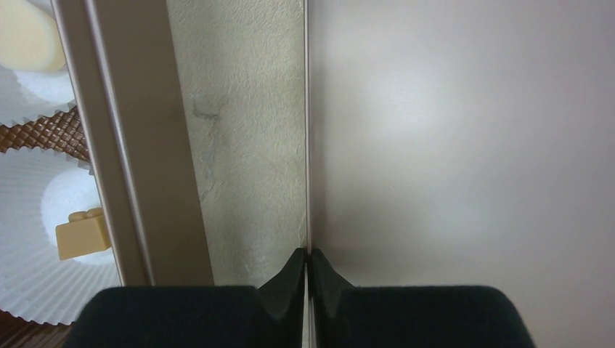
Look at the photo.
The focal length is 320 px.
**Question:** Give me the range from the camera to the spot at column 143, row 69. A rough figure will do. Reply in plain English.
**Answer:** The camera is 4 in from the spot at column 143, row 69.

**Question:** Give me the range from the camera to the spot at column 425, row 75. A rough figure will do. Reply in plain English.
**Answer:** The camera is 5 in from the spot at column 425, row 75.

**Question:** Give me the range from the camera to the spot at column 423, row 217. A rough figure will do. Reply in plain English.
**Answer:** The camera is 6 in from the spot at column 423, row 217.

**Question:** Give me the range from the camera to the spot at column 57, row 214. A rough figure will do. Reply in plain English.
**Answer:** The camera is 6 in from the spot at column 57, row 214.

**Question:** Give me the range from the camera to the spot at column 489, row 277. A rough figure will do. Reply in plain English.
**Answer:** The camera is 6 in from the spot at column 489, row 277.

**Question:** Give me the range from the camera to the spot at column 224, row 213. A rough figure will do. Reply in plain English.
**Answer:** The camera is 6 in from the spot at column 224, row 213.

**Question:** Depth to the spot at column 270, row 201, please. A rough figure will do. Reply in plain English.
**Answer:** The camera is 6 in from the spot at column 270, row 201.

